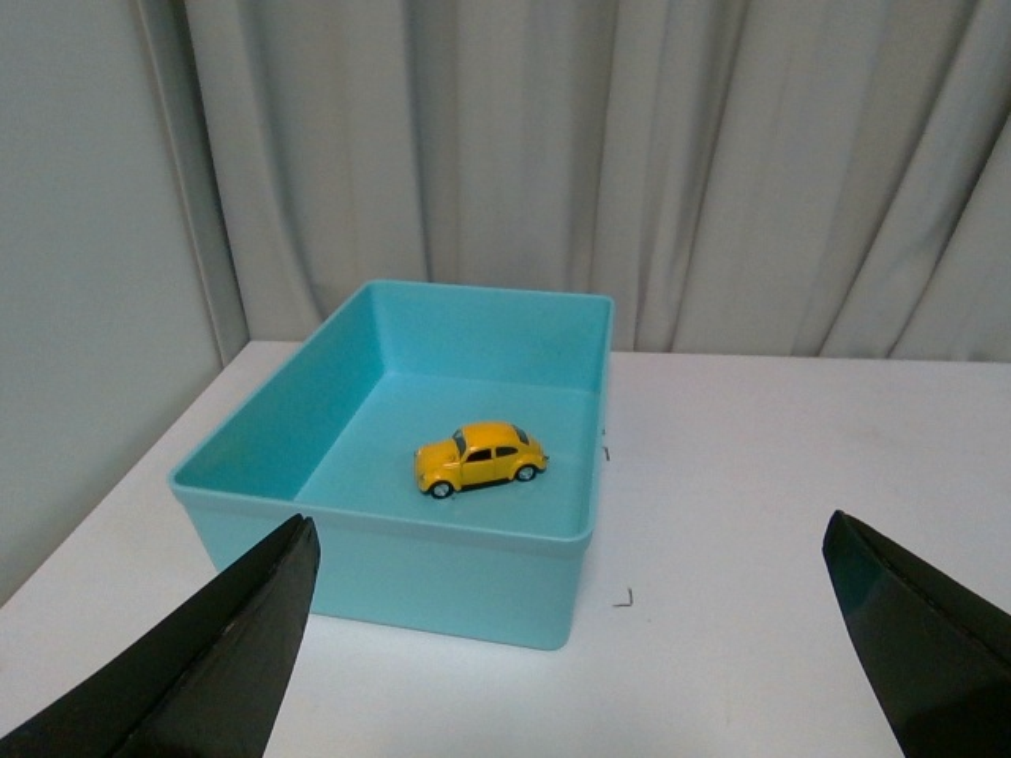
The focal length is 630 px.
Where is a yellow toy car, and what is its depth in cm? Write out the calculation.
Position in the image: (490, 450)
Edge pixels: (414, 469), (539, 444)
Apparent size = sqrt((539 - 414)**2 + (469 - 444)**2) = 127 px
Physical size ~ 9.9 cm
Depth = focal length * physical size / apparent size = 630 * 9.9 / 127 = 49.1 cm
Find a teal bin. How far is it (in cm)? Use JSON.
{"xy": [416, 362], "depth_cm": 63.0}
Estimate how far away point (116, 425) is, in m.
0.500
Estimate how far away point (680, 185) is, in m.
0.575
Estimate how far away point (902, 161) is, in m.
0.559
